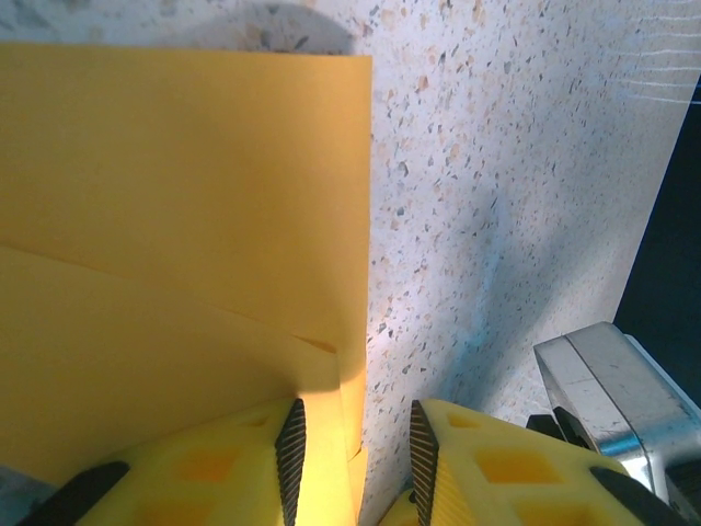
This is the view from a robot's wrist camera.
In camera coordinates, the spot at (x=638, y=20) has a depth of 20.8 cm.
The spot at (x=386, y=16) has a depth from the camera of 8.1 cm.
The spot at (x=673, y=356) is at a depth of 57.5 cm.
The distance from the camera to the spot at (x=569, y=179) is 20.4 cm.
